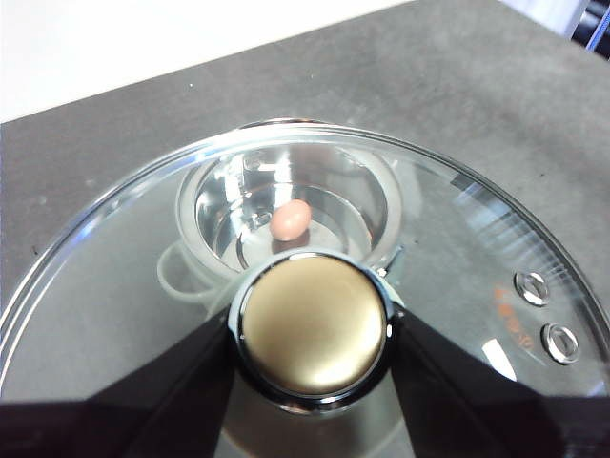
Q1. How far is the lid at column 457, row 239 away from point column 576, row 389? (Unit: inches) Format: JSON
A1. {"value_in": 8.4}

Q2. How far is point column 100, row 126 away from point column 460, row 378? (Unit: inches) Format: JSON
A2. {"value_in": 29.0}

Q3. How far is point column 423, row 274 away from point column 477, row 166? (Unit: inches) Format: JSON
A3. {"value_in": 8.9}

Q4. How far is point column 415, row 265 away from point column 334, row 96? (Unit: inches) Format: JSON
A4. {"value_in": 14.2}

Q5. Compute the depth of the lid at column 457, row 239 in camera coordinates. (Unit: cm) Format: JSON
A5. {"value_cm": 56.8}

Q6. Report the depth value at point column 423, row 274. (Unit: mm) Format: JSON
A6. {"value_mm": 538}

